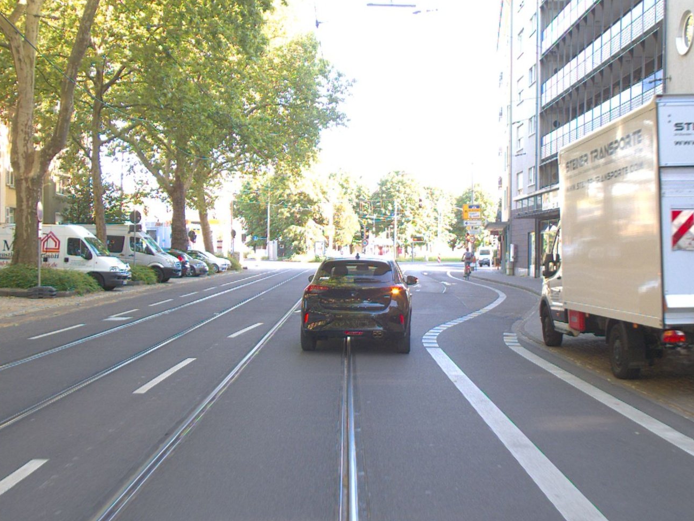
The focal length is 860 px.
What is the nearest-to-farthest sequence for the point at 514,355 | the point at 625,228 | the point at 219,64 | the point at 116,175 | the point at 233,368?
1. the point at 625,228
2. the point at 233,368
3. the point at 514,355
4. the point at 219,64
5. the point at 116,175

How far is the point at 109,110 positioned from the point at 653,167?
128 feet

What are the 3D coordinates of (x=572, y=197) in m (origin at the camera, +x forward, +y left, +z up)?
(12.85, -3.38, 0.90)

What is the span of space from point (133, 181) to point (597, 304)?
2389 inches

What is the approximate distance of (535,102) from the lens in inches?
1891

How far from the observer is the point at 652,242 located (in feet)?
31.4

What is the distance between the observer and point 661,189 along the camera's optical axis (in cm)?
921

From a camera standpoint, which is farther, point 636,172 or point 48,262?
point 48,262

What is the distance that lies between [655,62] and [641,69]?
1485 millimetres

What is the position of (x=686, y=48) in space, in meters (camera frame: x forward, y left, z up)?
(27.06, -10.80, 6.42)

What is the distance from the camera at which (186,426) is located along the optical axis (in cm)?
765

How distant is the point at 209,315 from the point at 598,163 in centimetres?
1123

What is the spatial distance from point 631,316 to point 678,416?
2.13 metres

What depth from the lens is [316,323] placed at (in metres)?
12.5

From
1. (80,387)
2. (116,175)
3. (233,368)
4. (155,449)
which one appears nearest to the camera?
(155,449)

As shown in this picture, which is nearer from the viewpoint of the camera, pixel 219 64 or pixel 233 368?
pixel 233 368

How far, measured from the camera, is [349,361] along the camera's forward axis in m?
12.4

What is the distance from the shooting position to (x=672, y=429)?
7719 millimetres

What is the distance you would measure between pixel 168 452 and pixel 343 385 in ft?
11.2

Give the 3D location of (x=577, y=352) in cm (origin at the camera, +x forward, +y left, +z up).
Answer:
(1375, -370, -140)

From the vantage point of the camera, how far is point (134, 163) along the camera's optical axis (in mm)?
65509

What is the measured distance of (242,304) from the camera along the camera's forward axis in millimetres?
24823

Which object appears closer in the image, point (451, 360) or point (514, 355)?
point (451, 360)
